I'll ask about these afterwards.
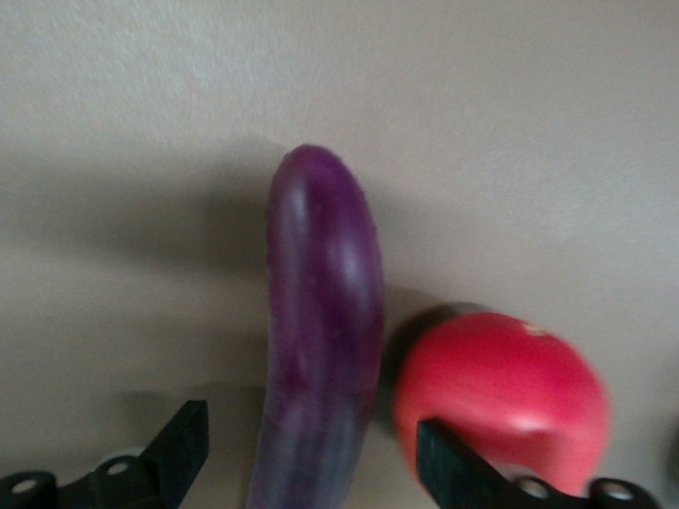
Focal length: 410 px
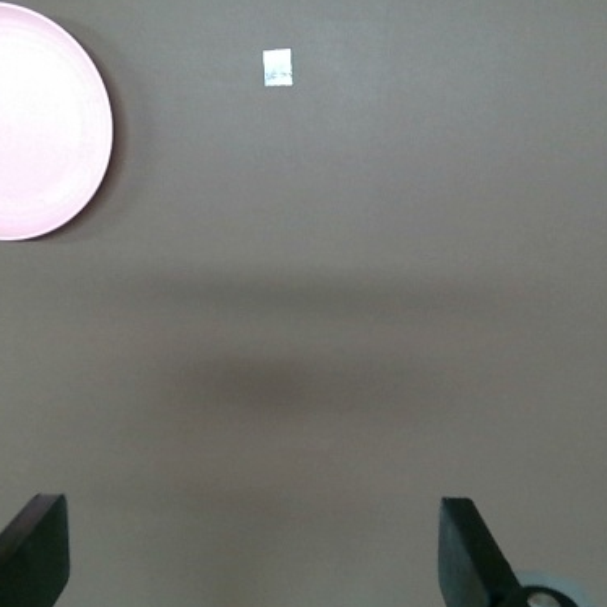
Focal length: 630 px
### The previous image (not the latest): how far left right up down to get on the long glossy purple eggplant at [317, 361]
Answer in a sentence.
In the wrist camera view, aligning the jaws with the long glossy purple eggplant at [317, 361] takes a move of 0.1 in to the right and 1.3 in up.

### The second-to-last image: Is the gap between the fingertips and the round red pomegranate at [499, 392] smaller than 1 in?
no

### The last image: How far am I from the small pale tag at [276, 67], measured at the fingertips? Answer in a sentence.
The straight-line distance between the gripper tips and the small pale tag at [276, 67] is 17.7 in.

